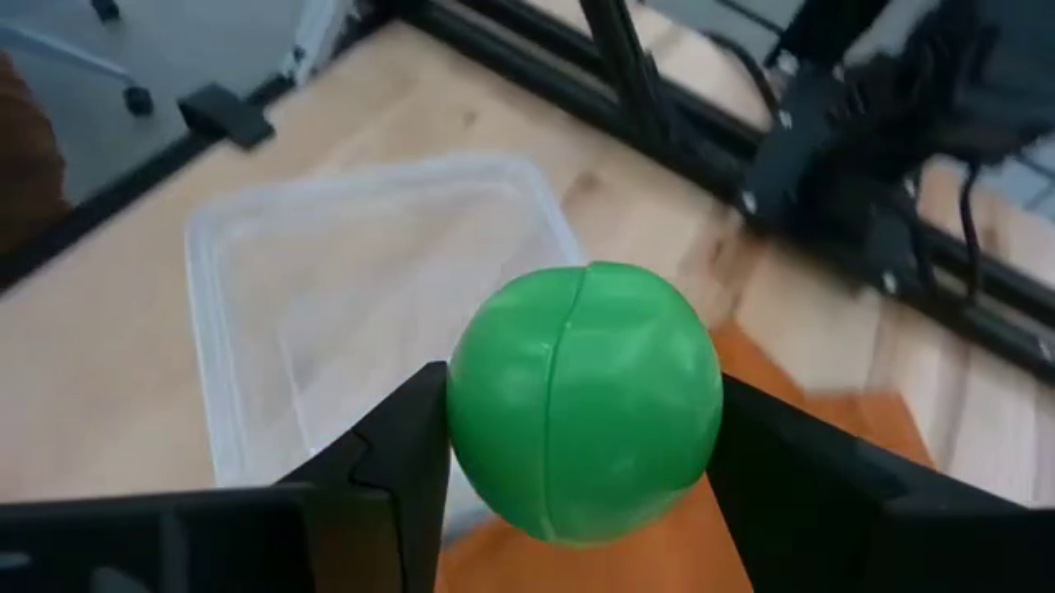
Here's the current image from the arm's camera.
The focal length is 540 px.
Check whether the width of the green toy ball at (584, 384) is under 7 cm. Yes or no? Yes
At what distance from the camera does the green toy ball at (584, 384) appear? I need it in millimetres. 78
